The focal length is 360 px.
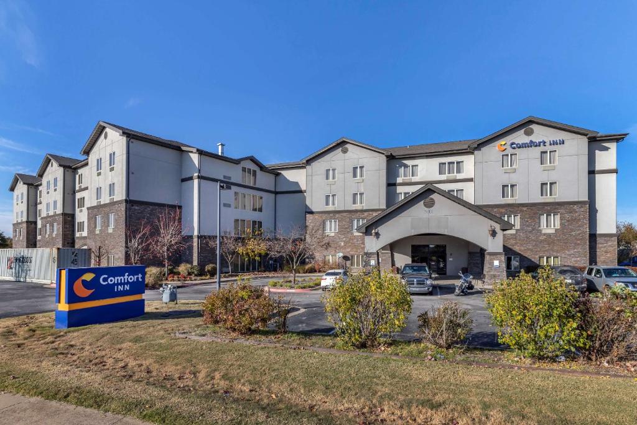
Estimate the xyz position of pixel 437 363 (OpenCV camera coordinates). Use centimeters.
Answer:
(242, 309, 736)

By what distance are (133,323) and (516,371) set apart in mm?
11236

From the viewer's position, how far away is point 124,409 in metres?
5.36

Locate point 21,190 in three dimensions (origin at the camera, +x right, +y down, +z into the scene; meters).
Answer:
(-47.70, -3.50, 57.91)

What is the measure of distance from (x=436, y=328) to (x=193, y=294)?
17919 mm

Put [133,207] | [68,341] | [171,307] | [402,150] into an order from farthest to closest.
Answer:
[402,150] → [133,207] → [171,307] → [68,341]

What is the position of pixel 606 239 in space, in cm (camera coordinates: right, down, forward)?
(2475, 235, 3095)

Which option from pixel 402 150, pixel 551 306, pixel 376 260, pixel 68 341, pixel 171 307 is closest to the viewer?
pixel 551 306

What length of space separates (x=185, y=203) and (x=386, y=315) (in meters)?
31.1

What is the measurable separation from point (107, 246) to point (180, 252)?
6.74 meters

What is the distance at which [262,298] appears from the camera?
401 inches

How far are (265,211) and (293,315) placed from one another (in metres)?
29.1

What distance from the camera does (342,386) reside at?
20.2 ft

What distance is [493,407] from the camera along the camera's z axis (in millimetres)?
5262

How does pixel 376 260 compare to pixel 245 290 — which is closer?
pixel 245 290

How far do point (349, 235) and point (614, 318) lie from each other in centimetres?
3096

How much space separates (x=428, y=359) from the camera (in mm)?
7605

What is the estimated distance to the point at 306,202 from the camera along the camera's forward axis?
4028 centimetres

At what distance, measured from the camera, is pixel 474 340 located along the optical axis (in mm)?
9906

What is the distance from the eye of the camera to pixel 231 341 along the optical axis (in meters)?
9.34

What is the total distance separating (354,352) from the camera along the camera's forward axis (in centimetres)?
828

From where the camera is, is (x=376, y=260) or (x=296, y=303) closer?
(x=296, y=303)

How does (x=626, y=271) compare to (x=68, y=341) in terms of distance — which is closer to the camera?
(x=68, y=341)
